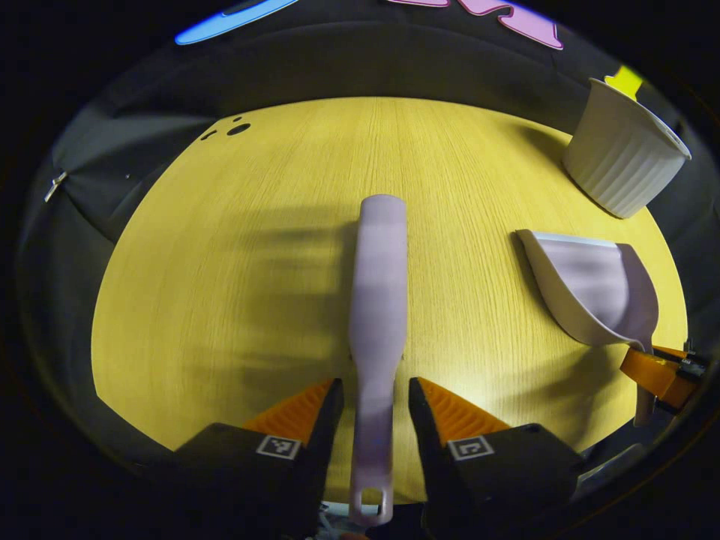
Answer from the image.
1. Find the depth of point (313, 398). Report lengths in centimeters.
10.8
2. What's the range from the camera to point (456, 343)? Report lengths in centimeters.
18.1
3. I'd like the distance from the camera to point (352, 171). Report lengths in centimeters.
28.8
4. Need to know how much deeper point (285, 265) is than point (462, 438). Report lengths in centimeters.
16.5
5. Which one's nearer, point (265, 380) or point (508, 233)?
point (265, 380)
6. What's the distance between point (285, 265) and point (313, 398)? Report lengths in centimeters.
15.5
